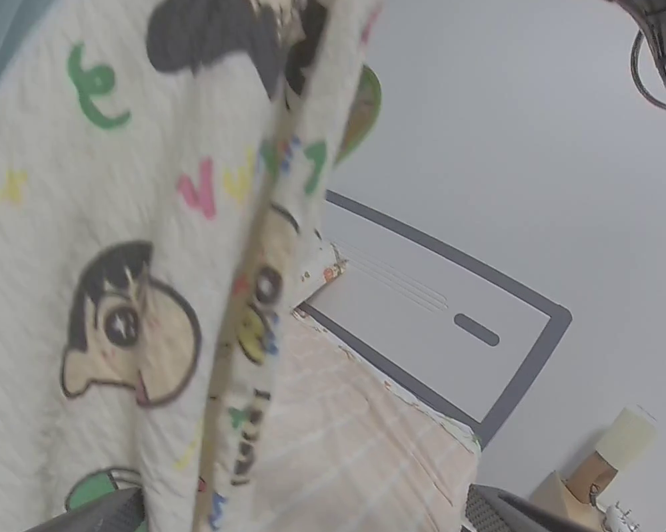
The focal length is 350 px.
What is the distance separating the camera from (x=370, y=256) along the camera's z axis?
1.211 metres

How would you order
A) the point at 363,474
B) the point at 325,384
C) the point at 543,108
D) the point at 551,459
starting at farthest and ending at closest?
the point at 543,108, the point at 551,459, the point at 325,384, the point at 363,474

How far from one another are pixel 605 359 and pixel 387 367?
67.4 cm

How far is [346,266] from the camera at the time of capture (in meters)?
1.254

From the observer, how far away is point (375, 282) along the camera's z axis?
1.190 metres

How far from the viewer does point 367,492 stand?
1.538ft

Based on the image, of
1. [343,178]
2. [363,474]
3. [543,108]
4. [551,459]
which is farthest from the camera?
[343,178]

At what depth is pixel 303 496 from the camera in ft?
1.313

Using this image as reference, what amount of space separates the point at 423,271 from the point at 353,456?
69.3 cm

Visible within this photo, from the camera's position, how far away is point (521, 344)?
0.939m

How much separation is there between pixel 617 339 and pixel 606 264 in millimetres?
213

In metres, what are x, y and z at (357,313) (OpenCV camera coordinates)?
(0.085, 0.167, 1.210)

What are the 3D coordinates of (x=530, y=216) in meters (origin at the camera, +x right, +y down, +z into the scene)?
(0.592, -0.163, 0.981)

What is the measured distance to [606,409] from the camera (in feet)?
2.662

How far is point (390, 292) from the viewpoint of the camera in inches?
45.65

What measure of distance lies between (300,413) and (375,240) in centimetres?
73.7

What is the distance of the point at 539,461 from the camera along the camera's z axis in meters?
0.881

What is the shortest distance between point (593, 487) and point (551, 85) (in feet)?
3.986

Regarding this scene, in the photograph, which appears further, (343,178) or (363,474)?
(343,178)

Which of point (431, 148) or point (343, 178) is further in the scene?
point (343, 178)

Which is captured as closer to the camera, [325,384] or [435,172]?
[325,384]

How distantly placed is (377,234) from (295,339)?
480 mm

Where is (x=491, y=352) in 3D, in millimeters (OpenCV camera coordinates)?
(481, 248, 975)
